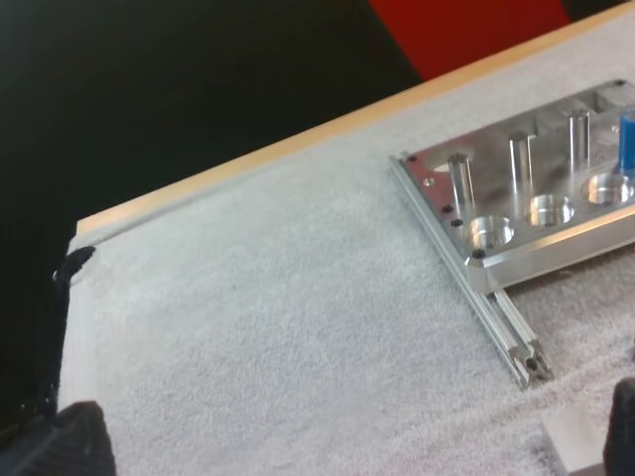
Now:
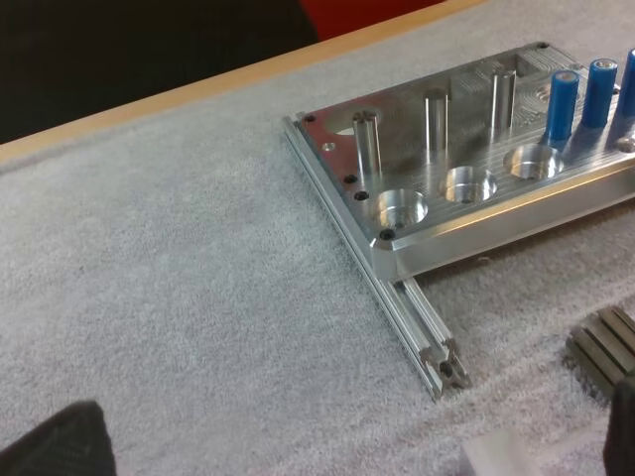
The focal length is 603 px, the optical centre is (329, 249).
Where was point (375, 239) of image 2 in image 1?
[469, 258]
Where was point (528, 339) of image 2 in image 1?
[604, 340]
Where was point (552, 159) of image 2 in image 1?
[624, 185]
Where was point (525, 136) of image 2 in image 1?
[601, 166]
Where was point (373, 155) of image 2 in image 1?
[466, 188]
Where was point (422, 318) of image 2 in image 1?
[510, 323]
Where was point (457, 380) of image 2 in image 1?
[542, 373]
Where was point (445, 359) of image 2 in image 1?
[531, 356]
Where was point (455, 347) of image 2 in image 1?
[539, 346]
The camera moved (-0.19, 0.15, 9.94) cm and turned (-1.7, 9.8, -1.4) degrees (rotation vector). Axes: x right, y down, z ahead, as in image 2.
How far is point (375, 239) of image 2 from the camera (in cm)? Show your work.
Match in image 1: (469, 258)
Lens distortion: small
With the camera's turn undone = (469, 258) rotated by (1.7, -9.8, 1.4) degrees = (363, 242)
Parallax in x = 363 - 375 = -12 px
Pixels from centre = 363 - 329 = 34 px
Depth = (focal length * move right - pixels from centre * move ahead) / parallax = (603 * (-0.19) - 34 * 9.94) / (-12) = (-114.57 - 337.96) / (-12) = -452.53 / (-12) = 37.7 cm
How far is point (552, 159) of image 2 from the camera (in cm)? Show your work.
Match in image 1: (624, 185)
Lens distortion: small
With the camera's turn undone = (624, 185) rotated by (1.7, -9.8, 1.4) degrees = (507, 177)
Parallax in x = 507 - 552 = -45 px
Pixels from centre = 507 - 329 = 178 px
Depth = (focal length * move right - pixels from centre * move ahead) / parallax = (603 * (-0.19) - 178 * 9.94) / (-45) = (-114.57 - 1769.32) / (-45) = -1883.89 / (-45) = 41.9 cm
